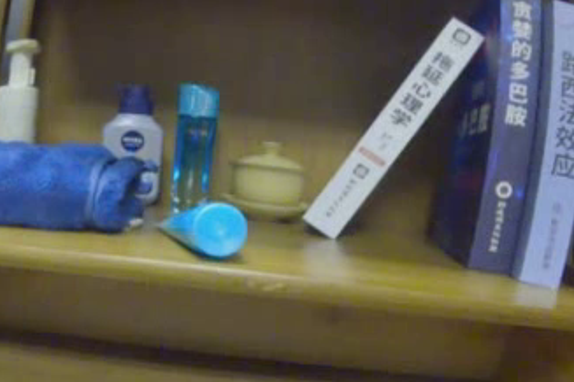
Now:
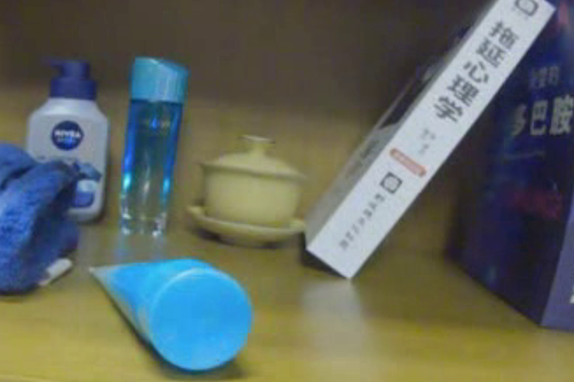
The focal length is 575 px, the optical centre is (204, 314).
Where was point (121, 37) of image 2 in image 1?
[171, 63]
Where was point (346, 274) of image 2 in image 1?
[331, 235]
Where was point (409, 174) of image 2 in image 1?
[373, 164]
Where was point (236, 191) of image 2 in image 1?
[256, 181]
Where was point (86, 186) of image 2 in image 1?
[147, 177]
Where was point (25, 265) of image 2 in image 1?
[119, 215]
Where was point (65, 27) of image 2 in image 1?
[128, 56]
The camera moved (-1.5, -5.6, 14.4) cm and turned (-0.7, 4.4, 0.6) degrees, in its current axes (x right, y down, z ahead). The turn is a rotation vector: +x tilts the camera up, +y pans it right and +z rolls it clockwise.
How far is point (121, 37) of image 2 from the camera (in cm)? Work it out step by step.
Same point in image 1: (171, 63)
Lens distortion: too large to triangulate
Depth ≈ 42.3 cm
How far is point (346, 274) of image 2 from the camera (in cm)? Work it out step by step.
Same point in image 1: (331, 235)
Lens distortion: too large to triangulate
Depth ≈ 32.8 cm
